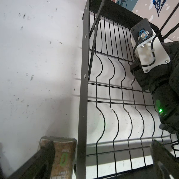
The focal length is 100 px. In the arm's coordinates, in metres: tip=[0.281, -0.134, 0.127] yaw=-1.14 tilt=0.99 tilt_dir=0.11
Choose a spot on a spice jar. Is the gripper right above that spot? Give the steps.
Spice jar: pixel (63, 158)
Spot straight below the gripper: (74, 143)
Gap right in the image ≈ -0.024 m
Gap up in the image ≈ -0.016 m
Image right, in the arm's axes = (cos(yaw), sin(yaw)) = (cos(-1.14), sin(-1.14)) = (0.418, -0.909)
Image up, in the arm's axes = (-sin(yaw), cos(yaw)) = (0.909, 0.418)
Move = gap right · image right + gap up · image up = -0.024 · (0.418, -0.909) + (-0.016) · (0.909, 0.418) = (-0.025, 0.015) m
Goal = tip + move = (0.281, -0.134) + (-0.025, 0.015) = (0.256, -0.119) m
Distance to move = √((-0.025)² + 0.015²) = 0.029 m
Lined up (within 0.02 m)? 0.029 ≥ 0.02, so no
